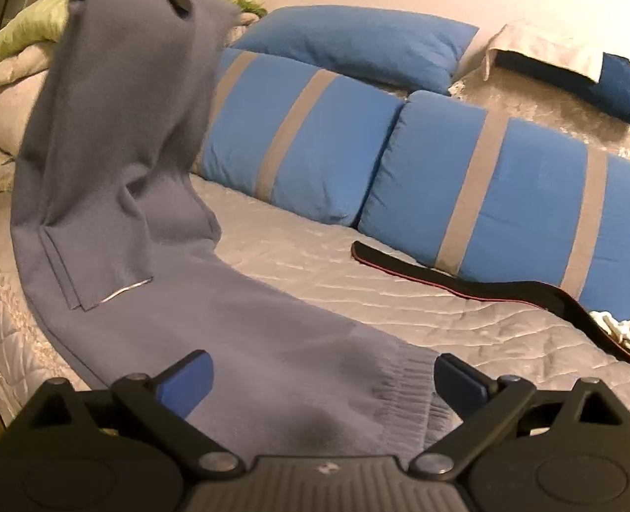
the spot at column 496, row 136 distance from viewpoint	0.579 metres
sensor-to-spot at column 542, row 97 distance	0.620 metres
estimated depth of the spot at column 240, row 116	0.755 metres
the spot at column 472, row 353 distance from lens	0.368 metres
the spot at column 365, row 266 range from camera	0.559 metres
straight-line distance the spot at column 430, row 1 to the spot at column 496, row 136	0.597 metres
